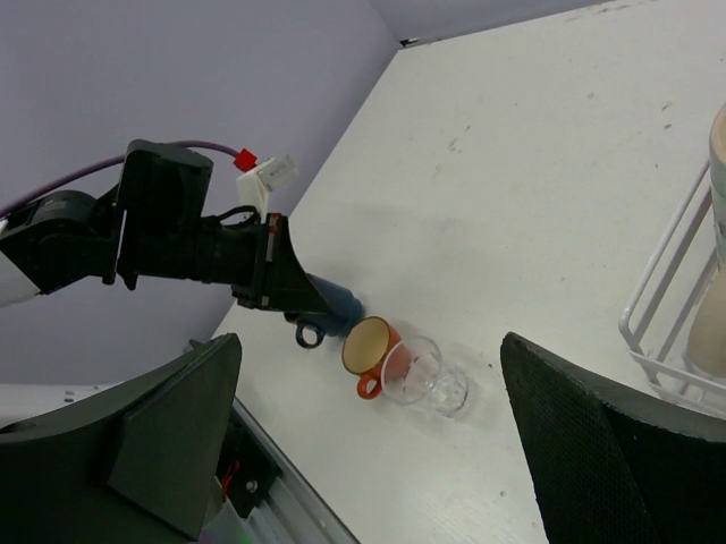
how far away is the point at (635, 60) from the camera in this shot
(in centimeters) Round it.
49

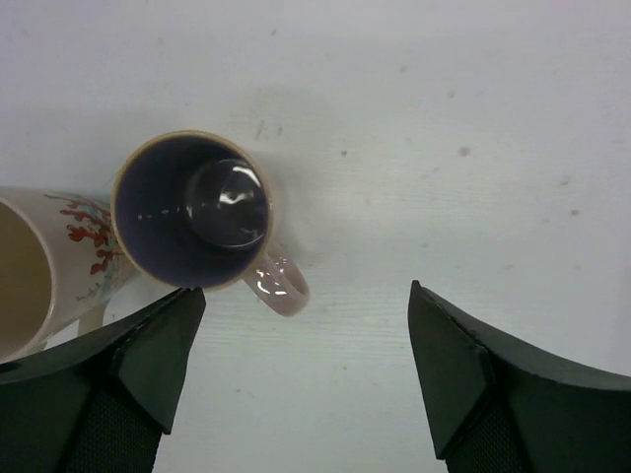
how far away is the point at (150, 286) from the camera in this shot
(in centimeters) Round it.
33

